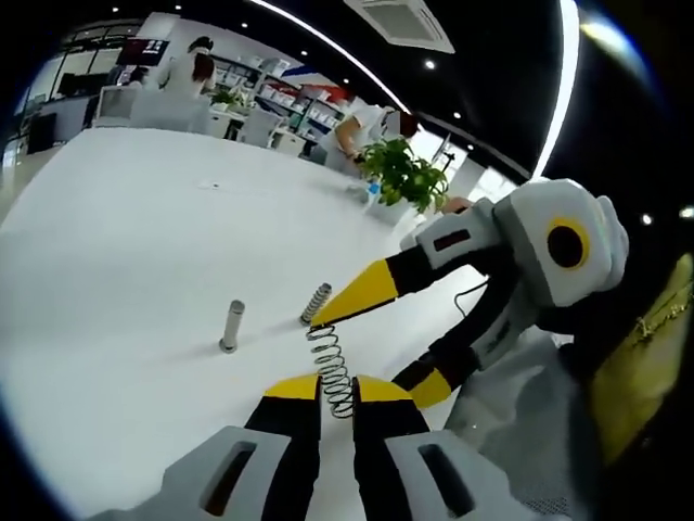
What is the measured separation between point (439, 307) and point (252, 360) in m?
0.43

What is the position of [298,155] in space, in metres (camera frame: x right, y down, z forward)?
(-0.615, -1.646, 2.994)

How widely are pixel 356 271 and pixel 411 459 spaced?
38.7 centimetres

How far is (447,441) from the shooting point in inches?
1.95

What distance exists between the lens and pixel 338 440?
6.36 inches

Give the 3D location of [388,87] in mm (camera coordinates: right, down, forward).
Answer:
(1000, -3832, 3628)

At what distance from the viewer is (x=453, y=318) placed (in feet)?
1.61

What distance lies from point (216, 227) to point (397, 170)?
66.7 cm

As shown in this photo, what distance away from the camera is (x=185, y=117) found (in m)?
0.77

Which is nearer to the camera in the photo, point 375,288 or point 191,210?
point 375,288

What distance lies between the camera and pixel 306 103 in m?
3.41

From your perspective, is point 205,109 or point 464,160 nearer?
point 205,109

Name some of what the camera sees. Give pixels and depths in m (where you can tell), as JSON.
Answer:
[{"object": "metal pin", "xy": [230, 327], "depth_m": 0.165}, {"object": "spring", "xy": [328, 364]}, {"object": "white counter", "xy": [120, 240]}]

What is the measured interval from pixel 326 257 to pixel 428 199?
0.58 meters

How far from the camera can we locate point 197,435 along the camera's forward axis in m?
0.11

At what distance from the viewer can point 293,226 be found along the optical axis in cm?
45.1

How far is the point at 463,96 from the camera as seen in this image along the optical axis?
2539 mm

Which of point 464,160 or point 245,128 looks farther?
point 464,160
